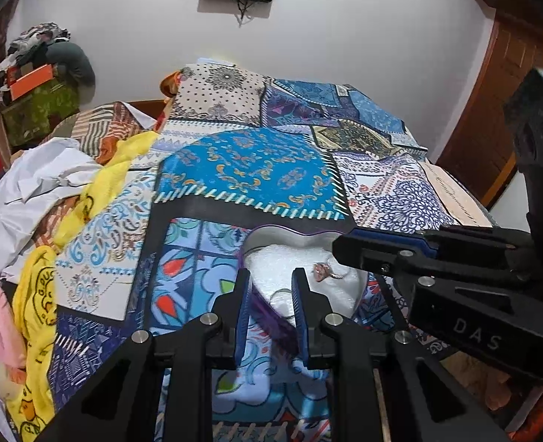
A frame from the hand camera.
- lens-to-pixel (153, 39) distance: 89.8 cm
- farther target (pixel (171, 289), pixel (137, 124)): pixel (137, 124)
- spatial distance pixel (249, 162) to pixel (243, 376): 23.9 cm
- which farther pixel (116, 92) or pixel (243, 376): pixel (116, 92)
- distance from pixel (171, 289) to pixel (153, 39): 148.7 cm
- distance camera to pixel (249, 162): 28.6 cm
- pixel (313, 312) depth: 8.7 cm
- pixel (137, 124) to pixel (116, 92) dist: 78.1 cm
